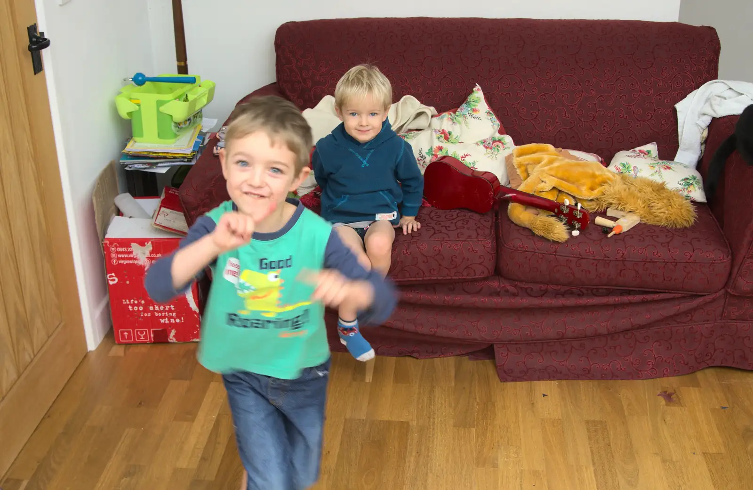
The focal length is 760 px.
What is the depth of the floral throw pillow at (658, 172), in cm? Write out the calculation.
Edge pixels: (610, 162), (706, 198)
Real span across the line of sight ~ 36.3 cm
Span in pixels = sqrt((706 - 610)**2 + (198 - 162)**2) = 103 px
Depth = focal length * real span / span in pixels = 760 * 36.3 / 103 = 267.8 cm
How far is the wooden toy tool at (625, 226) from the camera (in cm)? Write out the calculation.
Edge pixels: (607, 236), (638, 216)
Real span across the line of sight ~ 12.0 cm
Span in pixels = sqrt((638 - 607)**2 + (236 - 216)**2) = 37 px
Depth = focal length * real span / span in pixels = 760 * 12.0 / 37 = 246.5 cm
